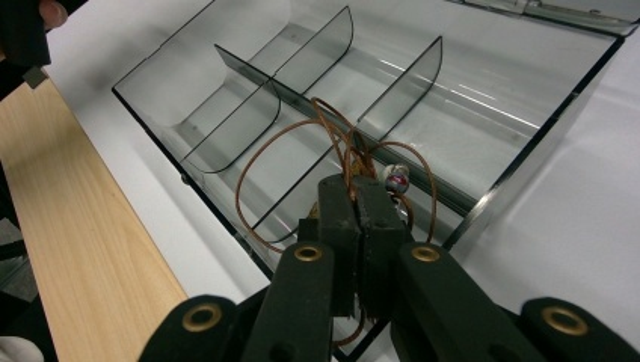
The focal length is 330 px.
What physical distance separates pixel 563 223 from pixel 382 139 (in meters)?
0.079

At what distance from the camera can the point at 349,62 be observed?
19.0cm

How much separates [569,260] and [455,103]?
0.081 meters

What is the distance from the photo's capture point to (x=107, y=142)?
0.232m

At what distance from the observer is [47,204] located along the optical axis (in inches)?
10.06

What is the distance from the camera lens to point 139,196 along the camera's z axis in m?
0.194

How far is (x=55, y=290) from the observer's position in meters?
0.209

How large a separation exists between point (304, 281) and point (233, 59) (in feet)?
0.546

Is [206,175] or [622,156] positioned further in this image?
[206,175]

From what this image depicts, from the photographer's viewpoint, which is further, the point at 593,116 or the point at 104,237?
the point at 104,237

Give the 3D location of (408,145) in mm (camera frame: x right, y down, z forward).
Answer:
(41, -17, 151)

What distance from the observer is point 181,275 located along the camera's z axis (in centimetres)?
15.9

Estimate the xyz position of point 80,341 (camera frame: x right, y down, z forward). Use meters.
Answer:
(-0.135, 0.091, 0.184)

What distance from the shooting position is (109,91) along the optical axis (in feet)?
0.871

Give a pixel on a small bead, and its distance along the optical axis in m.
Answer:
(394,178), 0.124 m

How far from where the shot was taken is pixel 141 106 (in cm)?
18.8

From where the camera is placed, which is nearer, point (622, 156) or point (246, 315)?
point (246, 315)

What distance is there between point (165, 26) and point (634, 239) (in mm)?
340
